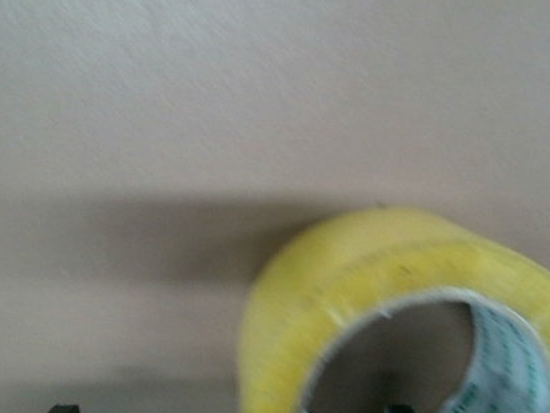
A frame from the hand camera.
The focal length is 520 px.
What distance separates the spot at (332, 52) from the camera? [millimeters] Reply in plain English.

Somewhere near 170 millimetres.

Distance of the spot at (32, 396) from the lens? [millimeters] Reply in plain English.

That's 181 millimetres.

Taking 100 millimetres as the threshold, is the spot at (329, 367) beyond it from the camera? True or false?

True

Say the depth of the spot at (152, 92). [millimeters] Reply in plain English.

About 166 millimetres.

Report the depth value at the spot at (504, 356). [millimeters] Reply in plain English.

Its depth is about 177 millimetres.

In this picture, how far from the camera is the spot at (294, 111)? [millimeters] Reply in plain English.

Looks like 172 millimetres.

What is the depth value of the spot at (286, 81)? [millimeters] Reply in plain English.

It's 170 millimetres away.

